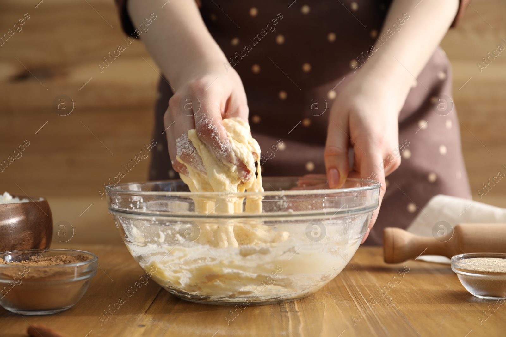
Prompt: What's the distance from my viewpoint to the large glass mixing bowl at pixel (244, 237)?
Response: 0.614 m.

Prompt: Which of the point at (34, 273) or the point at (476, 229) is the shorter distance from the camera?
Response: The point at (34, 273).

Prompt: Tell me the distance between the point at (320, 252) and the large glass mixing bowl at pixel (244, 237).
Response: 0.075 m.

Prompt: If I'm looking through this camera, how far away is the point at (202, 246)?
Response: 0.585 m.

